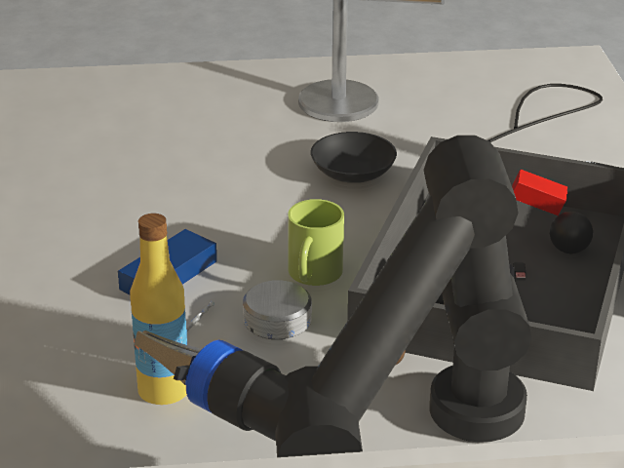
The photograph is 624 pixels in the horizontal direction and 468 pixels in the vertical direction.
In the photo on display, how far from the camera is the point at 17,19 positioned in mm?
4266

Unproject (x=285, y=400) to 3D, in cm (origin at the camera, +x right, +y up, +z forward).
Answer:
(-2.6, -16.2, 134.0)

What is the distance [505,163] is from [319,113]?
0.350 metres

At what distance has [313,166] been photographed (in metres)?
2.028

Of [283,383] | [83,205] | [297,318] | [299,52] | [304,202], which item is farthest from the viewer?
[299,52]

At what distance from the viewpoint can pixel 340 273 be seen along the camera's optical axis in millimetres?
1786

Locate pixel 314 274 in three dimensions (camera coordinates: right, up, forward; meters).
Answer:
(0.003, -0.052, 1.762)

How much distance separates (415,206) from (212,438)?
0.520 meters

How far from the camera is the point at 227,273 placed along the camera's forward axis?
5.883 feet

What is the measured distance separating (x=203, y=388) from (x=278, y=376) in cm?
7.8

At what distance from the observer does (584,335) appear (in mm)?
1560

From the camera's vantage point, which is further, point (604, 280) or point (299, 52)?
point (299, 52)

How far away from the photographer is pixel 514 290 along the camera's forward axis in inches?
58.32

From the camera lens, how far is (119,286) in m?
1.756

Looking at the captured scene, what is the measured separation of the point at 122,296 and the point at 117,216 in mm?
193

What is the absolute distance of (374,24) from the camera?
424.9 cm

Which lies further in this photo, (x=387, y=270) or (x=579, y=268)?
(x=579, y=268)
